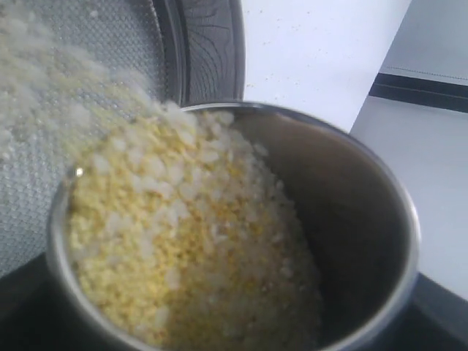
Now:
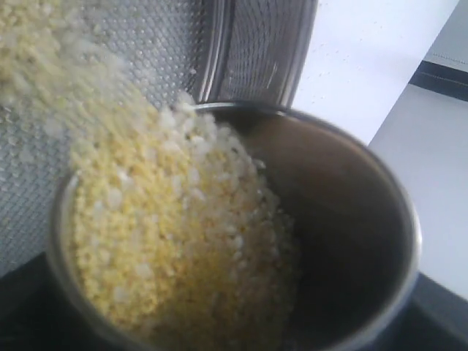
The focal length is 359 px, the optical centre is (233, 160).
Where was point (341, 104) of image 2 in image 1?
hidden
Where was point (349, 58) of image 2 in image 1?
[301, 82]
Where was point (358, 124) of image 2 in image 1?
hidden
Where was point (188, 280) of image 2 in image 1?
moved
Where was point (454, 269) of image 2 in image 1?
[442, 265]
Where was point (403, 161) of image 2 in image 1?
hidden
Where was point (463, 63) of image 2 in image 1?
[421, 74]
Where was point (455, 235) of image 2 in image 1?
[438, 232]
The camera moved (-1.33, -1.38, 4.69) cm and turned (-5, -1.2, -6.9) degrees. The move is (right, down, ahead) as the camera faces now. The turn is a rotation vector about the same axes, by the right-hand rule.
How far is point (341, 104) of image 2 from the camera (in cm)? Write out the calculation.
Match in image 1: hidden, so can't triangulate
Estimated depth ≈ 36.1 cm
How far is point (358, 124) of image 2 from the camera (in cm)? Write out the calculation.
Match in image 1: hidden, so can't triangulate
Estimated depth ≈ 43.4 cm
